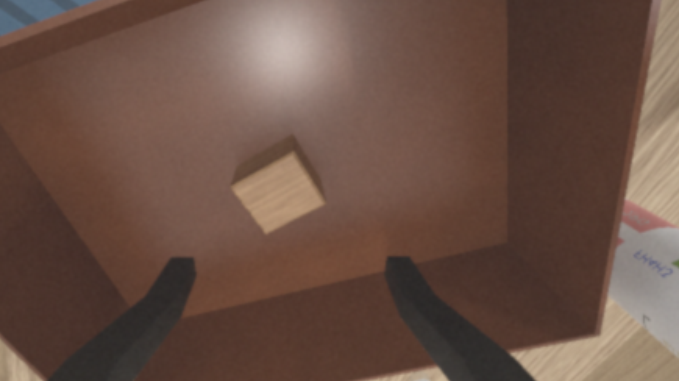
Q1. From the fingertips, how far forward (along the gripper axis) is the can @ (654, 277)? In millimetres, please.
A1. 29

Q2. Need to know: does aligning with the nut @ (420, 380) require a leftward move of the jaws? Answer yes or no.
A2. No.

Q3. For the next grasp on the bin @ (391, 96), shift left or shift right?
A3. right

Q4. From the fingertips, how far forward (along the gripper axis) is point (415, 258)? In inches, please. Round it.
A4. 4

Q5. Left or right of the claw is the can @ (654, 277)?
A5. right

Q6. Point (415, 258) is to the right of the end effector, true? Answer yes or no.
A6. Yes.

